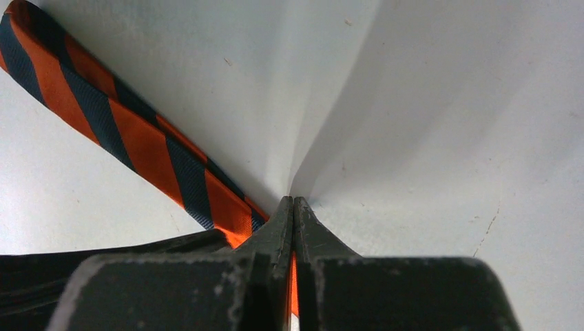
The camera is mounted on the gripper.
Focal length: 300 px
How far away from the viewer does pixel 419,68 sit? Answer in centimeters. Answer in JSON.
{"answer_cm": 10.8}
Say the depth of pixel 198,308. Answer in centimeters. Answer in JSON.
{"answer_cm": 3.1}
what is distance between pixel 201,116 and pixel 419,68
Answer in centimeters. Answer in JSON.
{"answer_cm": 10.2}
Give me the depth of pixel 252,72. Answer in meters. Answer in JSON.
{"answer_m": 0.131}
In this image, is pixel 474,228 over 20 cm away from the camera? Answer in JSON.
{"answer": false}
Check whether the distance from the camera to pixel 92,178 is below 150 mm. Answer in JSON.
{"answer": false}
